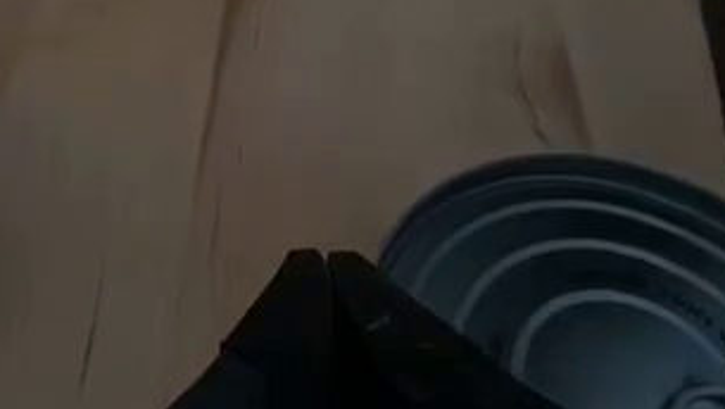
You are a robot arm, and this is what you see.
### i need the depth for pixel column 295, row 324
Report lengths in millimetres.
81 mm

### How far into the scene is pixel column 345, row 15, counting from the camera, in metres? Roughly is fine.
0.20 m

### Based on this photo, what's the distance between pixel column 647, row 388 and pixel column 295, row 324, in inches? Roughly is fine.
3 in

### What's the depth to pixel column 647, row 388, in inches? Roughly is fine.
5 in

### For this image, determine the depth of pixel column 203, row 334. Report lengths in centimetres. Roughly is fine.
14 cm

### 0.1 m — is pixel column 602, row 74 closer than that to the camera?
Nope

